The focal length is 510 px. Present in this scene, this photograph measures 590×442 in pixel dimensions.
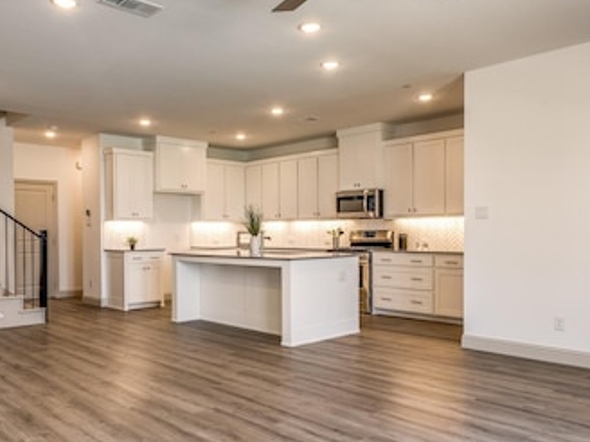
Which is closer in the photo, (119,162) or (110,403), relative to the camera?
(110,403)

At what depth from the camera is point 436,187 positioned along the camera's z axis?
7.46m

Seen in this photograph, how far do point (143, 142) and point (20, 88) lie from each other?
334 centimetres

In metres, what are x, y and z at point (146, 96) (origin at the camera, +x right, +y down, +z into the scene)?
(-1.79, -1.48, 5.99)

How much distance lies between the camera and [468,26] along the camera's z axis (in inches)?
166

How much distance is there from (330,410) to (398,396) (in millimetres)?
627

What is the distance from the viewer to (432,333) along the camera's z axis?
6.28 metres

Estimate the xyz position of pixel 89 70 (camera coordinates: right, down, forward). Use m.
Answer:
(-2.07, -1.49, 4.98)

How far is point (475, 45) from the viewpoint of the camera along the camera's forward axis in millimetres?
4705

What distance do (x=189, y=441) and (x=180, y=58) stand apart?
11.2 feet

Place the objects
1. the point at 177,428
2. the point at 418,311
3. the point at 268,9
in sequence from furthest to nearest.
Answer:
the point at 418,311
the point at 268,9
the point at 177,428

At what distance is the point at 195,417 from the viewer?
10.5ft

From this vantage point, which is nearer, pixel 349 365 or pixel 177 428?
pixel 177 428

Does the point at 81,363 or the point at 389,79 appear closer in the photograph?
the point at 81,363

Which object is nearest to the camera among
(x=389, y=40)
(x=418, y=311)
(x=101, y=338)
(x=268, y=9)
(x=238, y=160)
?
(x=268, y=9)

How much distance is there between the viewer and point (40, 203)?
30.3 feet

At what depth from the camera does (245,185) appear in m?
10.2

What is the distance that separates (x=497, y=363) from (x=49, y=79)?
207 inches

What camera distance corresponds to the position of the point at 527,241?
508 centimetres

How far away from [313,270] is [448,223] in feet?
9.60

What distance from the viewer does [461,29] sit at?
4.30 meters

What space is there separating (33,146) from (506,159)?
7921mm

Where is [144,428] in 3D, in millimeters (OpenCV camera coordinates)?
(-932, 1283, 3014)
